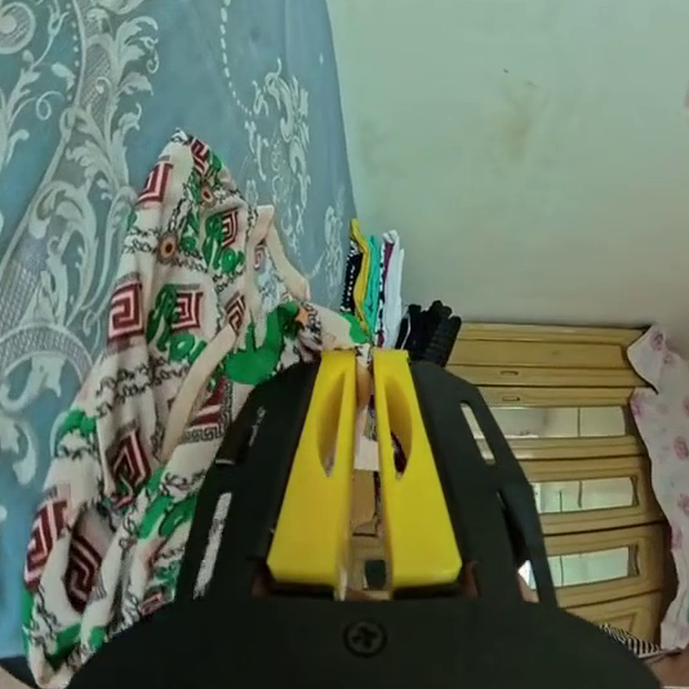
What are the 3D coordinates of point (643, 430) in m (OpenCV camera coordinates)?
(1.890, 0.520, 1.774)

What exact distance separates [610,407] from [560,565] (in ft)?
3.441

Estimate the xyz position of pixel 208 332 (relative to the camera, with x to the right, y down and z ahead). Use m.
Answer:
(-0.133, -0.013, 0.341)

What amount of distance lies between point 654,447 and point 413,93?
237.0cm

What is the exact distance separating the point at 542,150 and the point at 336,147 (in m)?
0.757

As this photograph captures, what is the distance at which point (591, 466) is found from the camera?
1809 mm

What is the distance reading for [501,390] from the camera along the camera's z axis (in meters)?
2.065

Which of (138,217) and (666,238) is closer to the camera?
(138,217)

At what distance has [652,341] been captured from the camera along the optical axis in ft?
6.495

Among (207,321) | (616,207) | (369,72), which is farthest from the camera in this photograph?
(616,207)

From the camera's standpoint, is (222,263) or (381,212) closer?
(222,263)

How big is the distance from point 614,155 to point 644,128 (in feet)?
0.545

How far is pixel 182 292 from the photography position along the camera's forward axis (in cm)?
31.4

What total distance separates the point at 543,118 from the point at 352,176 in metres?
0.730

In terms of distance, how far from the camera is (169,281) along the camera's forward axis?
11.68 inches

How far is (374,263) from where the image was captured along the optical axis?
4.322ft

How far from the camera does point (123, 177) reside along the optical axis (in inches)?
9.32

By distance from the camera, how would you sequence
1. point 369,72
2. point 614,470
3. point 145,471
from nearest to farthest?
point 145,471
point 369,72
point 614,470

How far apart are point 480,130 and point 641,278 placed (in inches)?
54.82

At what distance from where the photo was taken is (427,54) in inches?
33.57

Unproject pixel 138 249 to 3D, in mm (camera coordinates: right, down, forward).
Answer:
(-153, -72, 242)

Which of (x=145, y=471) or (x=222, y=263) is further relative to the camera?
(x=222, y=263)

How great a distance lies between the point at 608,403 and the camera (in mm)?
1922
